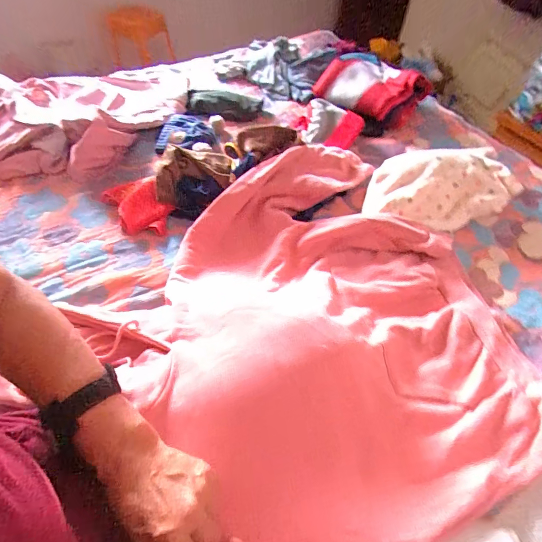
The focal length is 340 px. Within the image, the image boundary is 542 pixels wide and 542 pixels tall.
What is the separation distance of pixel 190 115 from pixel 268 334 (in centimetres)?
78.4

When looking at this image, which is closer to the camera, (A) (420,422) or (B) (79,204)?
(A) (420,422)

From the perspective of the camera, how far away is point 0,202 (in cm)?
79.5

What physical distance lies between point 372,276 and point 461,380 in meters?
0.234

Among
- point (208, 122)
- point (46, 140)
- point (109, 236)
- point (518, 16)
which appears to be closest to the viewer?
point (109, 236)

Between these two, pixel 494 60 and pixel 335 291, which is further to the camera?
pixel 494 60

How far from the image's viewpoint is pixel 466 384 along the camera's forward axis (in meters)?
0.550

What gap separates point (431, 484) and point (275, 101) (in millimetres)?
1067

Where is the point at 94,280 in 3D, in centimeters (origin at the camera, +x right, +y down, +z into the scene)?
(-35.1, 2.0, 67.0)

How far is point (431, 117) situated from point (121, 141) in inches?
33.46

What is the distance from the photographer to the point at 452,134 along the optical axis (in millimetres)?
974

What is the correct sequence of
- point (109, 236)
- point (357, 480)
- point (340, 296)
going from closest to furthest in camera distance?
point (357, 480), point (340, 296), point (109, 236)

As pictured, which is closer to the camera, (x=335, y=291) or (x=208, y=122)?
(x=335, y=291)

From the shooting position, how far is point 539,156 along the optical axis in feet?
3.753

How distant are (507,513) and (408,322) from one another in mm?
288

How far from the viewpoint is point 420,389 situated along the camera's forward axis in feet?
1.764

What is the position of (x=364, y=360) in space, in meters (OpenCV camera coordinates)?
(0.140, 0.135, 0.506)

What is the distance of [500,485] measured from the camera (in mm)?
458

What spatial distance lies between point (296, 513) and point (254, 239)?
0.480 m

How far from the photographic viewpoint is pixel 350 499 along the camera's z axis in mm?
402

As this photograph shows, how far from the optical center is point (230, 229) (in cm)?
71.3

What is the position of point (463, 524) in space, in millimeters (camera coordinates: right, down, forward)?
(236, 311, 415)

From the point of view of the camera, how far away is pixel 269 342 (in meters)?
0.459
